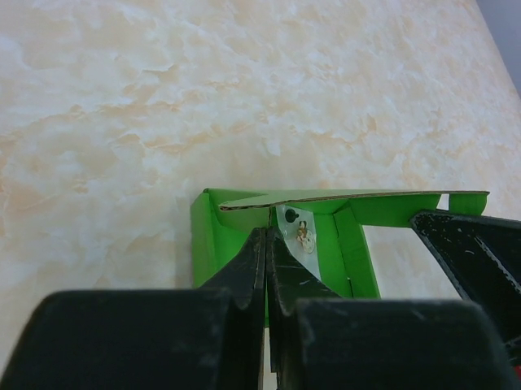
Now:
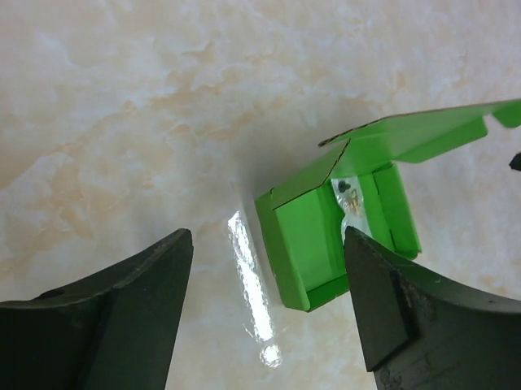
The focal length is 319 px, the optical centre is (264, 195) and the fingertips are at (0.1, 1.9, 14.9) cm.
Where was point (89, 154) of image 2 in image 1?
[21, 149]
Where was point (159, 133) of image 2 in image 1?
[104, 139]
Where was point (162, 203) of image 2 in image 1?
[93, 209]
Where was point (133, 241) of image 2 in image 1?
[49, 245]
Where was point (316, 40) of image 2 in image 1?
[285, 77]
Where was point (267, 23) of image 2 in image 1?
[236, 56]
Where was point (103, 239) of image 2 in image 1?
[15, 238]
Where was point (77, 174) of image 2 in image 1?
[2, 167]
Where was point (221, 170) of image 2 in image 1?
[167, 183]
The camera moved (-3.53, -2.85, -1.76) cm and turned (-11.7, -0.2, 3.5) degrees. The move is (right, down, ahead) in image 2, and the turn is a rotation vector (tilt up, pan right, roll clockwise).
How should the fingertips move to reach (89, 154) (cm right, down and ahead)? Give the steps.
Same point in image 1: (21, 149)
Lens distortion: small
Corrected for the turn = (21, 149) rotated by (11.7, 0.2, -3.5) degrees = (7, 96)
Shift in x = 7 - 89 = -82 px
Pixels from centre = 7 - 264 = -257 px
Depth = (focal length * move right - pixels from centre * move ahead) / shift = (319 * (-3.53) - (-257) * (-1.76)) / (-82) = (-1126.07 - 452.32) / (-82) = -1578.39 / (-82) = 19.2 cm
Right of the camera = (x - centre x) * depth / focal length = (89 - 264) * 19.2 / 319 = -10.5 cm
Down from the camera = (y - centre y) * depth / focal length = (154 - 195) * 19.2 / 319 = -2.5 cm
Offset = (right, down, depth) - fingertips = (-10.5, -2.5, 19.2) - (0.1, 1.9, 14.9) = (-10.6, -4.4, 4.3) cm
Is that point where the fingertips would close? no
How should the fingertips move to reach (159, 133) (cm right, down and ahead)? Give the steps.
Same point in image 1: (104, 139)
Lens distortion: small
Corrected for the turn = (104, 139) rotated by (11.7, 0.2, -3.5) degrees = (91, 79)
Shift in x = 91 - 159 = -68 px
Pixels from centre = 91 - 264 = -173 px
Depth = (focal length * move right - pixels from centre * move ahead) / shift = (319 * (-3.53) - (-173) * (-1.76)) / (-68) = (-1126.07 - 304.48) / (-68) = -1430.55 / (-68) = 21.0 cm
Right of the camera = (x - centre x) * depth / focal length = (159 - 264) * 21.0 / 319 = -6.9 cm
Down from the camera = (y - centre y) * depth / focal length = (133 - 195) * 21.0 / 319 = -4.1 cm
Offset = (right, down, depth) - fingertips = (-6.9, -4.1, 21.0) - (0.1, 1.9, 14.9) = (-7.0, -6.0, 6.1) cm
Is that point where the fingertips would close? no
